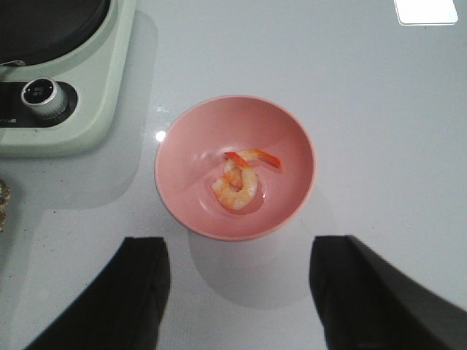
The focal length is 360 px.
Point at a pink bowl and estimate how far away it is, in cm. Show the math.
Position in the image: (226, 123)
Opposite edges: (180, 222), (289, 113)
Span in pixels = sqrt((289 - 180)^2 + (222 - 113)^2) = 154 px
True span ≈ 13.3 cm
Depth = focal length * true span / span in pixels = 360 * 13.3 / 154 = 31.1 cm
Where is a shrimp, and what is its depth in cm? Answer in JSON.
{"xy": [232, 200], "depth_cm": 33.1}
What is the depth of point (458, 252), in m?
0.317
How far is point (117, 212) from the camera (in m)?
0.350
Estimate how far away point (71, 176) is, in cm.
36.9
